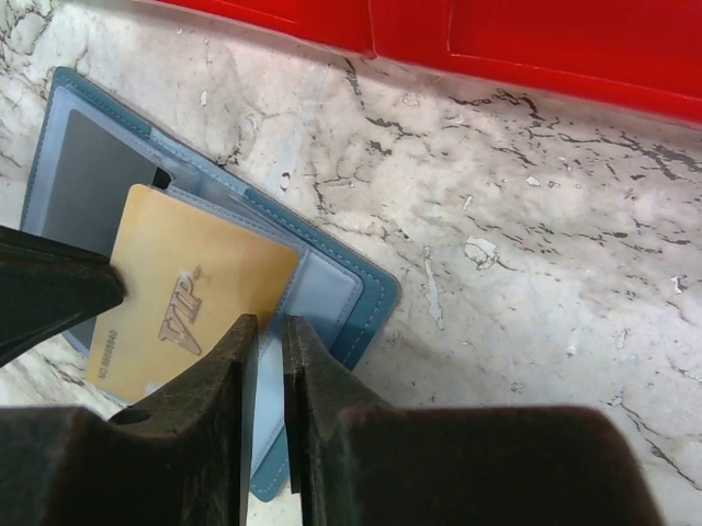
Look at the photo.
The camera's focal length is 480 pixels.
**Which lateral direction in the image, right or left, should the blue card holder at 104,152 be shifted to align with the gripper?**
Right.

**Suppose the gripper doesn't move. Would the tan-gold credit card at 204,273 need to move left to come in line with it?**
No.

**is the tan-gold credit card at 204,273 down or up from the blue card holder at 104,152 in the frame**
Down.

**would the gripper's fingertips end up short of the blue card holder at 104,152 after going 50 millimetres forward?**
Yes.

